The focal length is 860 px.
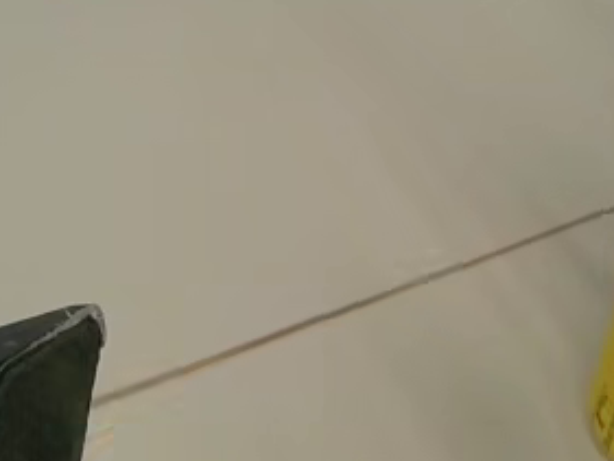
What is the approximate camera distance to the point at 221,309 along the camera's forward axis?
0.37 meters

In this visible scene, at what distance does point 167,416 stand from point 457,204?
0.542 feet

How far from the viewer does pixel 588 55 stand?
0.47 meters

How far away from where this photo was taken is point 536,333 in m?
0.35

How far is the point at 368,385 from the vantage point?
13.19 inches

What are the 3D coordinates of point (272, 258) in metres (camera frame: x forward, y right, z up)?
(0.387, -0.015, -0.013)

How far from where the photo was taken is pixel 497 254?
1.244ft

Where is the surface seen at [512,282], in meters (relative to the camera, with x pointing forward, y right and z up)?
(0.366, 0.088, -0.023)

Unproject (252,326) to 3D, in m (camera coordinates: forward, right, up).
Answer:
(0.361, -0.022, -0.041)

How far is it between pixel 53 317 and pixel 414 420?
0.804 ft

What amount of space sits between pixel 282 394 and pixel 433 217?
0.12 metres

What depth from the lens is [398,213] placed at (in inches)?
15.75

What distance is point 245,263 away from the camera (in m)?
0.39

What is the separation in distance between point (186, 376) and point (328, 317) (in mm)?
64

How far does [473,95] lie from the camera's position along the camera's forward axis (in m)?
0.46

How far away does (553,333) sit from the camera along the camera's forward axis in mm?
345
